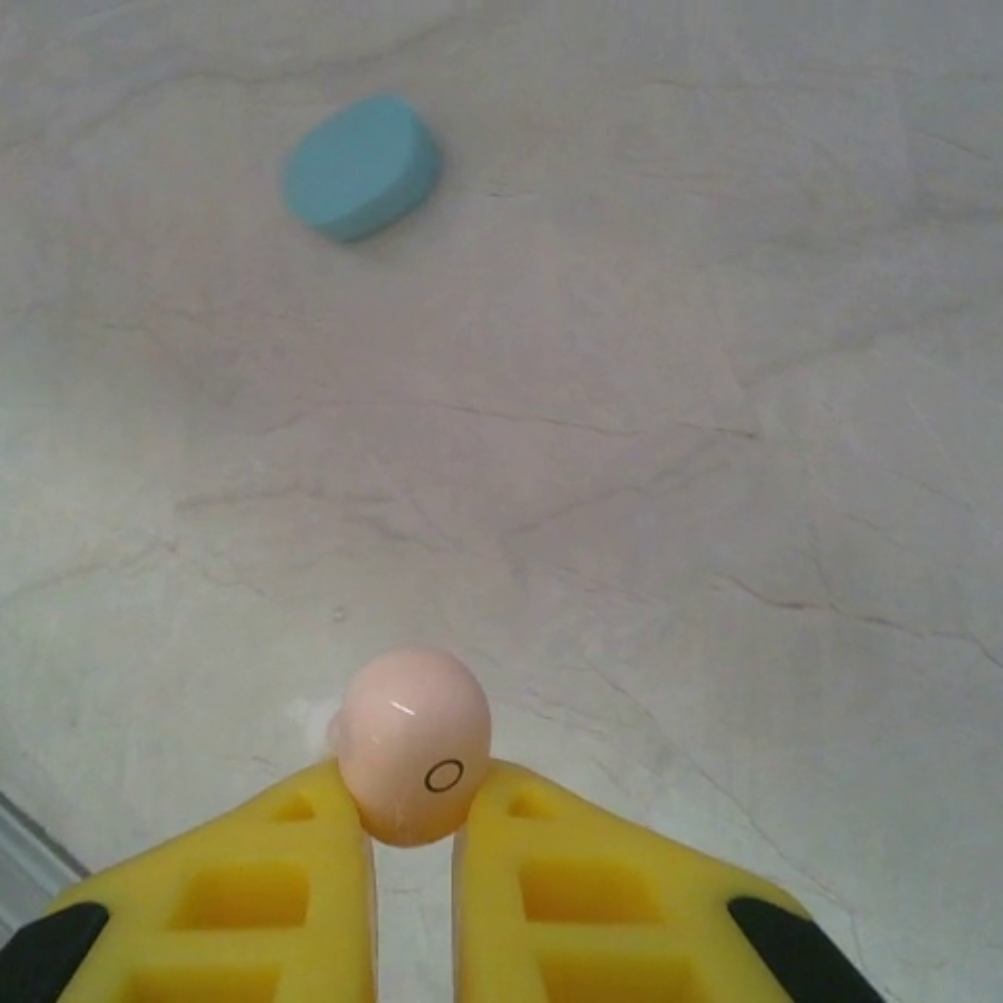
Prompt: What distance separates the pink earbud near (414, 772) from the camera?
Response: 77 millimeters

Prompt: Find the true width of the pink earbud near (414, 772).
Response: 15 millimeters

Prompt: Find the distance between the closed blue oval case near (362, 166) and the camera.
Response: 301 millimeters

